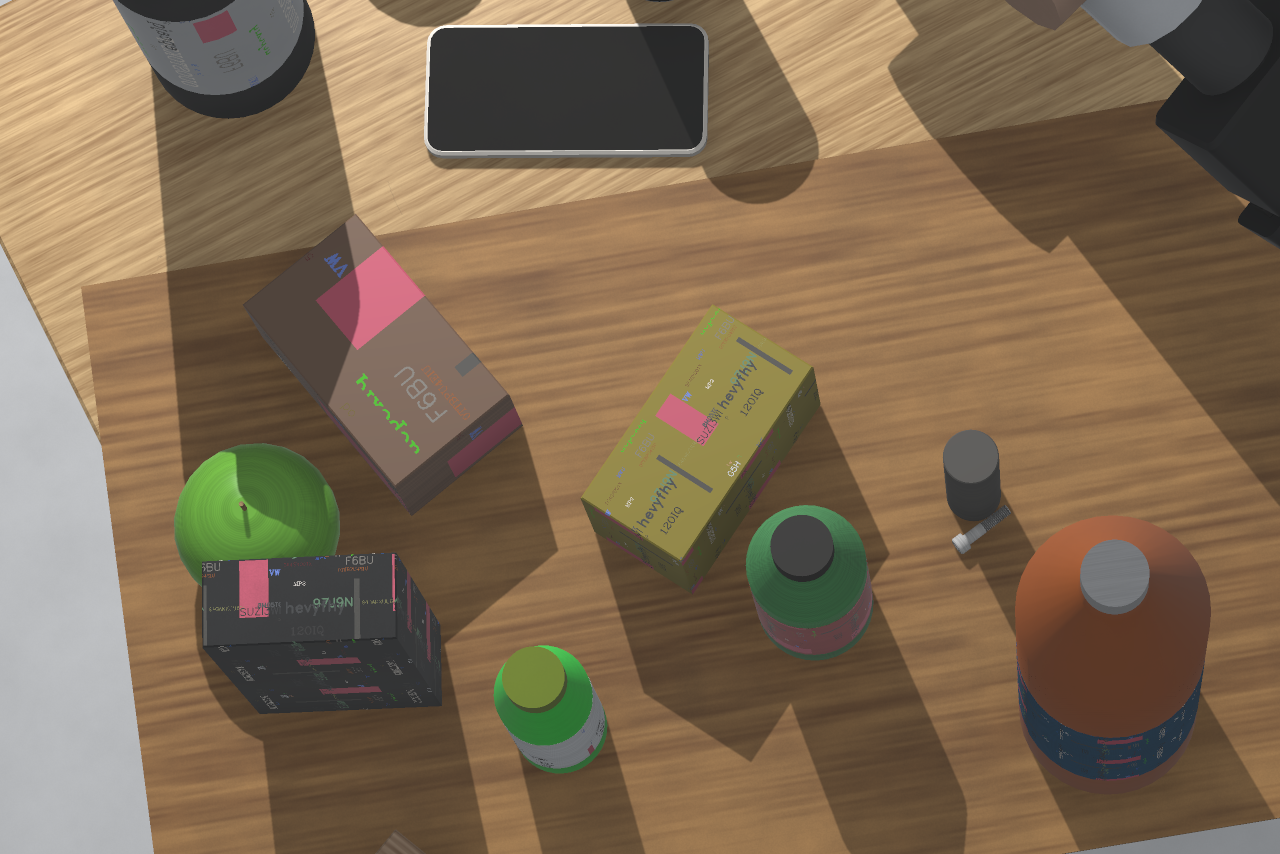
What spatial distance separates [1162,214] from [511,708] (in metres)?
0.43

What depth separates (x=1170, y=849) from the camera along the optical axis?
10.372 ft

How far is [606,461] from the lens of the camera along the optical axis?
7.730 feet

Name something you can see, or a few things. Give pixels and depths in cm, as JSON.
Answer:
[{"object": "bolt", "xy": [979, 530], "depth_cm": 240.2}]

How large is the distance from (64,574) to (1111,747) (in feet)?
3.93

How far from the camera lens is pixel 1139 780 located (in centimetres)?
234.6

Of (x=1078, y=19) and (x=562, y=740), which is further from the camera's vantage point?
(x=1078, y=19)

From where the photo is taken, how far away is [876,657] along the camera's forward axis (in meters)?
2.40

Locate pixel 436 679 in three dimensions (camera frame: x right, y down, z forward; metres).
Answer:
(-0.102, 0.126, 2.392)

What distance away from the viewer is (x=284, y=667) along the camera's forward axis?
2305mm

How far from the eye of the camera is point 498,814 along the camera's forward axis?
7.856ft

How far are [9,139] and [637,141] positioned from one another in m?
0.33

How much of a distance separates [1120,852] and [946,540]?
2.637 ft

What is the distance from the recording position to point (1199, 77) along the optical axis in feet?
7.05

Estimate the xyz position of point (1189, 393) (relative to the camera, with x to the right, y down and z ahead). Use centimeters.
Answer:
(27.7, -1.7, 241.7)

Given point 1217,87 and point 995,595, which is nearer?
point 1217,87

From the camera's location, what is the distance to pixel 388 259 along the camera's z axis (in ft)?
7.88

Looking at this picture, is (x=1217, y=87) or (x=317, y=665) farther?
(x=317, y=665)
